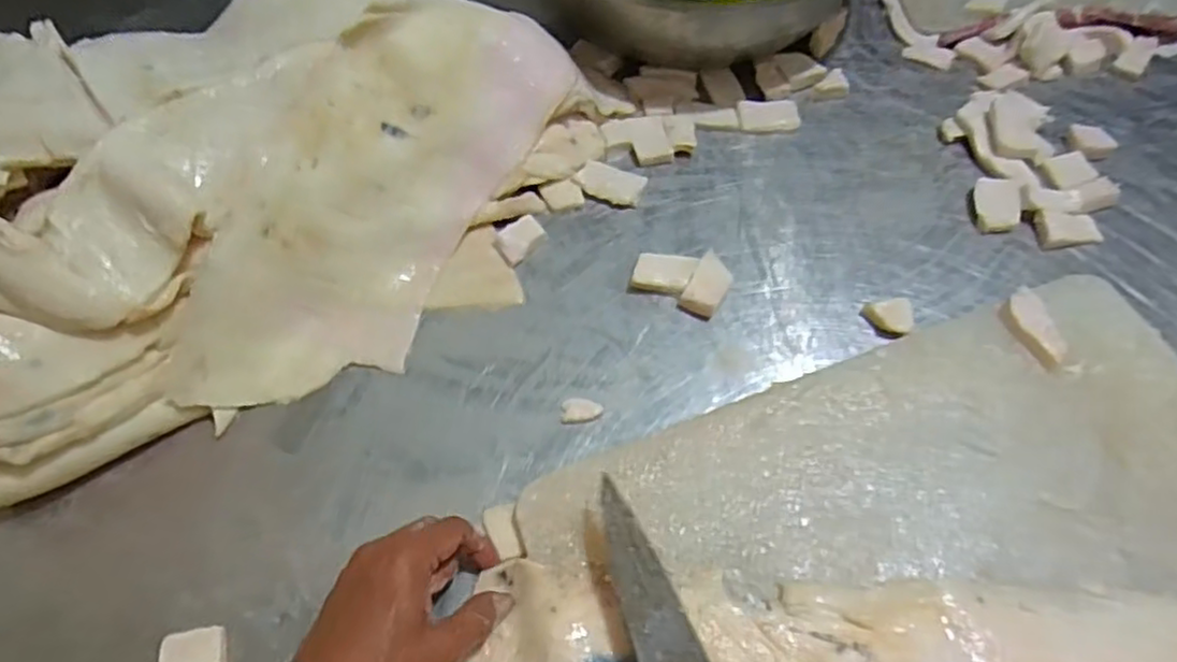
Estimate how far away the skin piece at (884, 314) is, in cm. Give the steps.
Edges: (861, 314), (914, 314)
Real span ≈ 3.8 cm
Span in pixels = 914 - 861 = 53 px
Focal length ≈ 730 px
Distance = focal length * real span / span in pixels = 730 * 3.8 / 53 = 52.3 cm
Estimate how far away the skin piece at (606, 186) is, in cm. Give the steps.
Edges: (575, 173), (641, 195)
Real span ≈ 5.7 cm
Span in pixels = sqrt((641 - 575)^2 + (195 - 173)^2) = 70 px
Distance = focal length * real span / span in pixels = 730 * 5.7 / 70 = 59.4 cm
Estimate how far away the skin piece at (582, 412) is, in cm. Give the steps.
Edges: (561, 409), (604, 409)
Real span ≈ 3.0 cm
Span in pixels = 604 - 561 = 43 px
Distance = focal length * real span / span in pixels = 730 * 3.0 / 43 = 50.9 cm
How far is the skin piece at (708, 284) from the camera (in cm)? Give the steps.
Edges: (718, 256), (687, 312)
Real span ≈ 4.7 cm
Span in pixels = sqrt((718 - 687)^2 + (312 - 256)^2) = 64 px
Distance = focal length * real span / span in pixels = 730 * 4.7 / 64 = 53.6 cm
